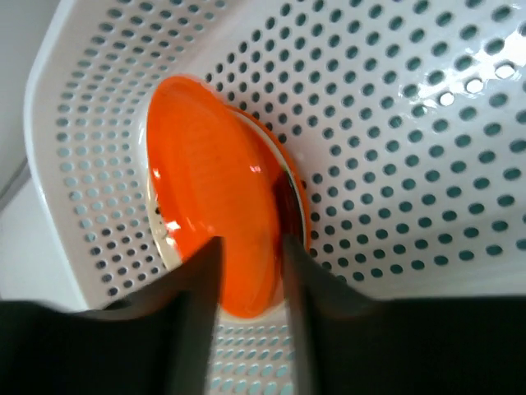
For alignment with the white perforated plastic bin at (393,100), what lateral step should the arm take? Should be 7.1 centimeters to the right.
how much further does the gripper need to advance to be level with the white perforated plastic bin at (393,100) About 6.2 centimeters.
